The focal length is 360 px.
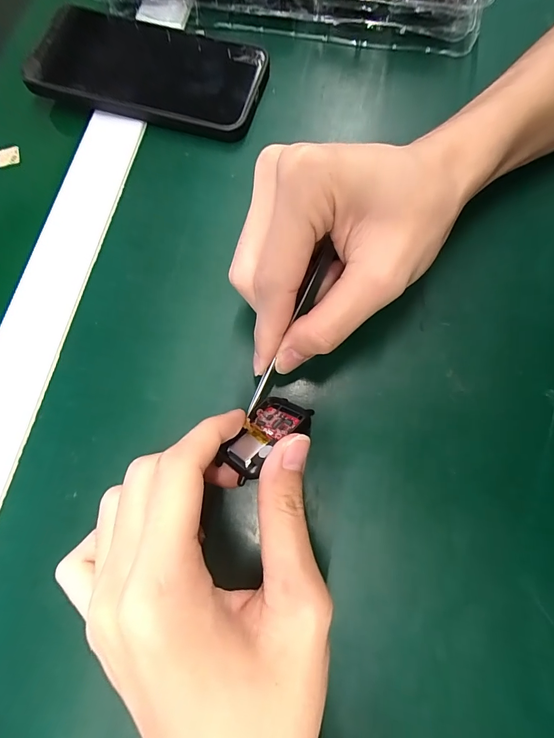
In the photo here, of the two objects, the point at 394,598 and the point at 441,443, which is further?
the point at 441,443

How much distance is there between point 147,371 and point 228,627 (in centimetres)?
13.4

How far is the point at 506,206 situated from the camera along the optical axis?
237 millimetres

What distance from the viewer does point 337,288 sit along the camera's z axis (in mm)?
166

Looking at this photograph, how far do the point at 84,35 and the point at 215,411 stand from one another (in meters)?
0.284

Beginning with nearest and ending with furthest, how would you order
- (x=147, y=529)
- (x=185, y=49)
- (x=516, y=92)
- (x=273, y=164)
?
(x=147, y=529) → (x=273, y=164) → (x=516, y=92) → (x=185, y=49)

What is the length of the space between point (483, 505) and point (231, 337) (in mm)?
161

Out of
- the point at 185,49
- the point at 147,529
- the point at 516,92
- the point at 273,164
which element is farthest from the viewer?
the point at 185,49

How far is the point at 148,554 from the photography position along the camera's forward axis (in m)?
0.121

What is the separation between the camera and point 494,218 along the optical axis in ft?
0.769

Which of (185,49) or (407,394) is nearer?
(407,394)

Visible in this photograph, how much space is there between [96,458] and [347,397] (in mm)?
139

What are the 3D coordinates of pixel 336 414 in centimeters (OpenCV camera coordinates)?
(3.3, 2.5, 19.8)

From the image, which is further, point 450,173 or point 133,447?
point 133,447

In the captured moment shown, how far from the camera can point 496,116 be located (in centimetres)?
17.8

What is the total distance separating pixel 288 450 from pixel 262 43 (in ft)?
1.038

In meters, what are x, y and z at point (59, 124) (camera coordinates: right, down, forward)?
(-0.169, -0.189, 0.284)

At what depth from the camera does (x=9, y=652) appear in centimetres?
17.2

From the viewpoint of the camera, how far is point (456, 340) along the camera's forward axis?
209 mm

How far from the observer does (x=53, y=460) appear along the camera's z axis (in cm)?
19.5

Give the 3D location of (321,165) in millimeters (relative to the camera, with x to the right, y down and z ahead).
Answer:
(18, -80, 141)

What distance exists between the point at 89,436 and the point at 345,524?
14.3 centimetres

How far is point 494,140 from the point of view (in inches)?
6.94
